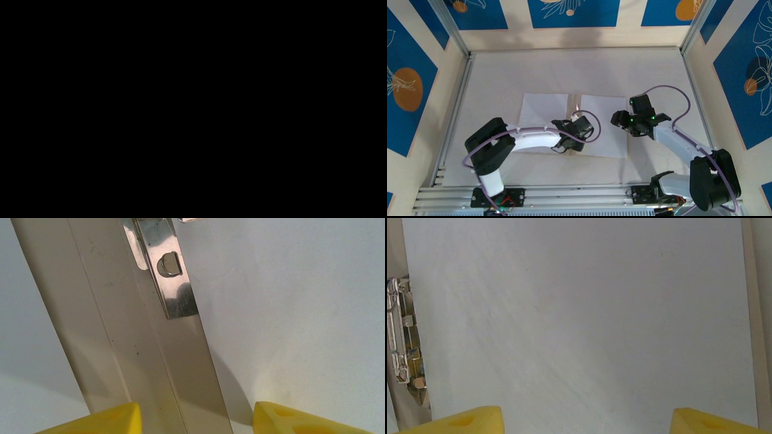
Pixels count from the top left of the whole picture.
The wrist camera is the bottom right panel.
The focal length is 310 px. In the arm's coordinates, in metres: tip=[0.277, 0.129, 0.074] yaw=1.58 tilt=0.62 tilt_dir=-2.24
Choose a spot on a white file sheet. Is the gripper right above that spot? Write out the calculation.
White file sheet: at (584, 263)
Spot straight below the gripper: (649, 372)
Offset right in the picture ~ -0.035 m
Offset up in the picture ~ 0.051 m
Picture right, in the arm's axes = (cos(yaw), sin(yaw)) = (cos(1.58), sin(1.58)) = (-0.009, 1.000)
Picture up, in the arm's axes = (-sin(yaw), cos(yaw)) = (-1.000, -0.009)
Move = offset right * picture right + offset up * picture up = -0.035 * (-0.009, 1.000) + 0.051 * (-1.000, -0.009) = (-0.051, -0.035) m
Goal = tip + move = (0.277, 0.129) + (-0.051, -0.035) = (0.226, 0.094) m
Length of the move = sqrt((-0.051)**2 + (-0.035)**2) = 0.062 m
Lined up (within 0.02 m)? 0.062 >= 0.02, so no
